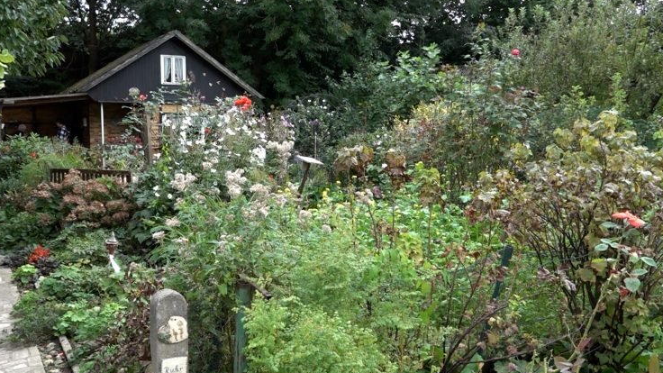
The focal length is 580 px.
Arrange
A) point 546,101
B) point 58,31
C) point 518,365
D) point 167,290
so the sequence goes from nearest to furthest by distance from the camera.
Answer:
point 167,290 < point 518,365 < point 546,101 < point 58,31

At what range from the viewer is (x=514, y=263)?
3.23 meters

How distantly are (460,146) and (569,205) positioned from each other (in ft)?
9.49

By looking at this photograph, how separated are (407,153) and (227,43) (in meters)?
17.7

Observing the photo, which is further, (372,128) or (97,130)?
(97,130)

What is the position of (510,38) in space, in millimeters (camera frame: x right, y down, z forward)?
(3368, -2792, 11059)

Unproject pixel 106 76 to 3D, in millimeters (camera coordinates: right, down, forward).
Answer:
(-7131, -3501, 18444)

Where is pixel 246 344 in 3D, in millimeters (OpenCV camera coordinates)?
(-404, 750, 2771)

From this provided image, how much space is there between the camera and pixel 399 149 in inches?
303

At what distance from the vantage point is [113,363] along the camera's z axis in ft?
11.3

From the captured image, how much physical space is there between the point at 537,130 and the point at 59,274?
5797mm

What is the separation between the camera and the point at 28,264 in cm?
693

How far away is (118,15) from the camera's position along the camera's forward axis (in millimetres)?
27335

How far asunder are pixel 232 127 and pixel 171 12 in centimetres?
1786

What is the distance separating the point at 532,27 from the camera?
34.5 feet

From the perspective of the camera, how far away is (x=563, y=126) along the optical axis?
766cm

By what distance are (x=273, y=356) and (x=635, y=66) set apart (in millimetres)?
8106

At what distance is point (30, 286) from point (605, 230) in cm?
582

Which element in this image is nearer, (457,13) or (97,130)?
(97,130)

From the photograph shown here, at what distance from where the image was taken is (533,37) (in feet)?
34.1

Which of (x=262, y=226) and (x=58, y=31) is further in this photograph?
(x=58, y=31)

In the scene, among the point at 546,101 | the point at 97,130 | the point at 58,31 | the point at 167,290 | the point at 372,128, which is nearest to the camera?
the point at 167,290

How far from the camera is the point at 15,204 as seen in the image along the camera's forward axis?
958 cm
